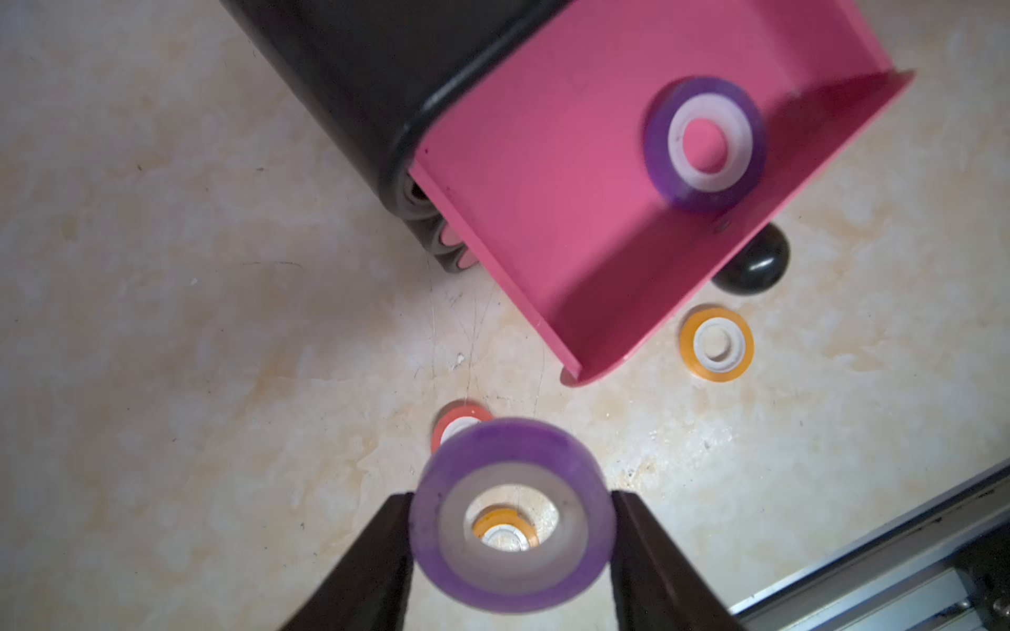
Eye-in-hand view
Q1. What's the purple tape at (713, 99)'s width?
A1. Something like 0.056 meters.

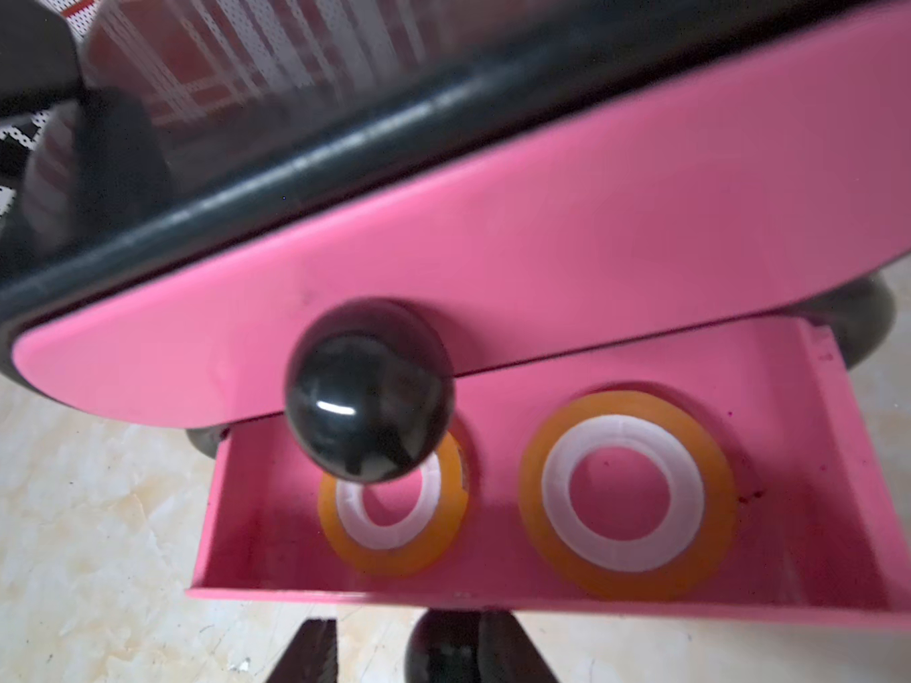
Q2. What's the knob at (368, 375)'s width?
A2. Something like 0.029 meters.

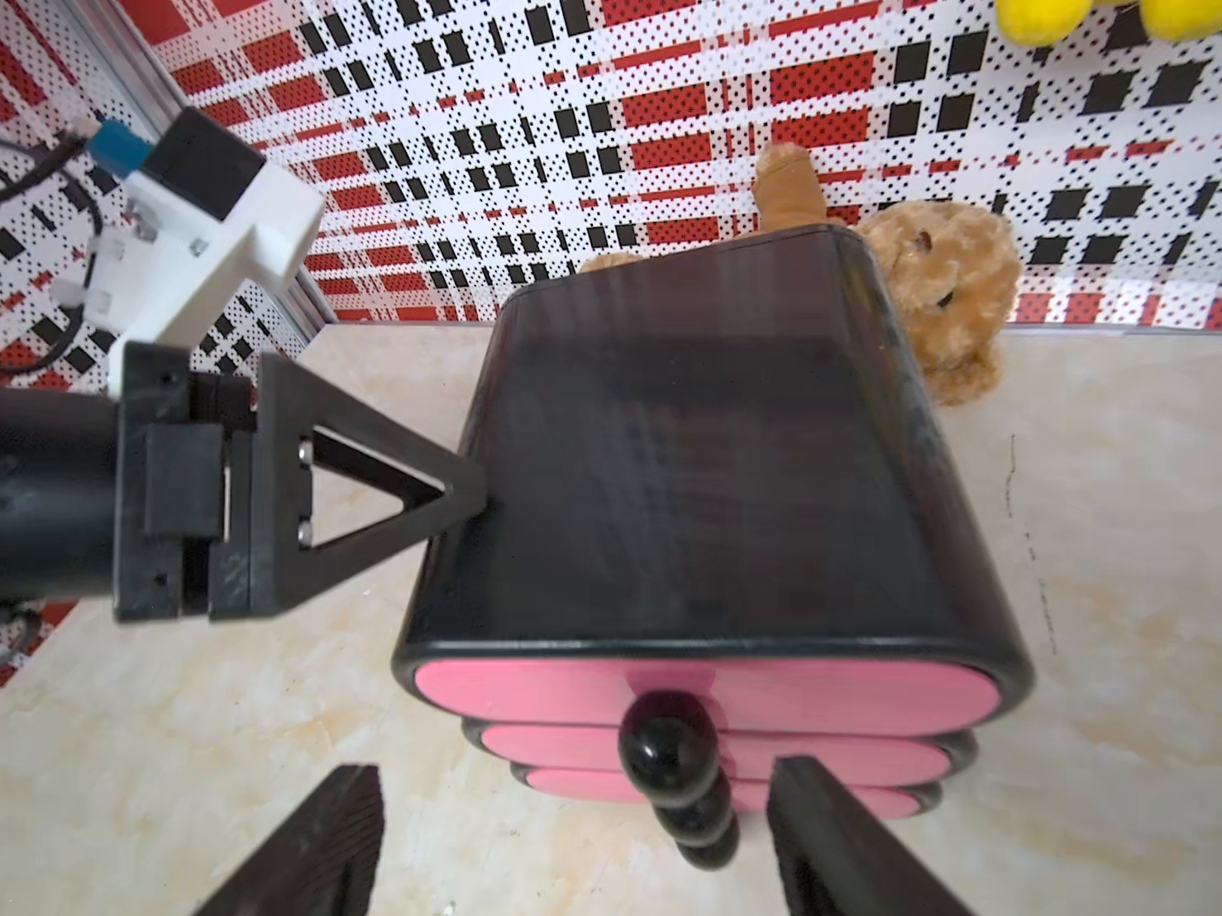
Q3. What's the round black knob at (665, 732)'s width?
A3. Something like 0.029 meters.

